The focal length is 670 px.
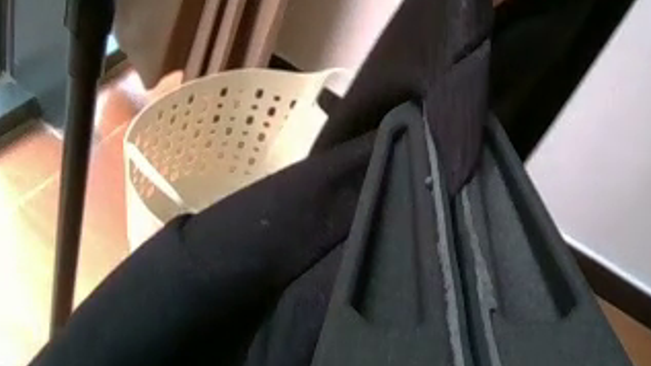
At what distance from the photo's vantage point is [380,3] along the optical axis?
1373mm

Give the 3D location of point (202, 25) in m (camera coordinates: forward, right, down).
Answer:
(1.382, -0.250, -0.325)

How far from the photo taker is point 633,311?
5.148ft

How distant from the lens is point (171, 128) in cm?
116.9

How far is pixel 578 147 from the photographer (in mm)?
1384

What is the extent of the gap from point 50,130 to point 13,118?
7.9 centimetres

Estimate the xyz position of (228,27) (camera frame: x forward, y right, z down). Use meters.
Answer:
(1.351, -0.191, -0.315)

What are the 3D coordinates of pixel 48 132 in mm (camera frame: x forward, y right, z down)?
(1419, -566, -106)

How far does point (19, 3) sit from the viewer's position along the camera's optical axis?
4.072ft

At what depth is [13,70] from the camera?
136.8 centimetres

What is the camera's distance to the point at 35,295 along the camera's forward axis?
3.902 ft

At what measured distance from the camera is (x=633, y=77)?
124.2 centimetres

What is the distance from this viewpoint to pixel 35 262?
122.8 centimetres
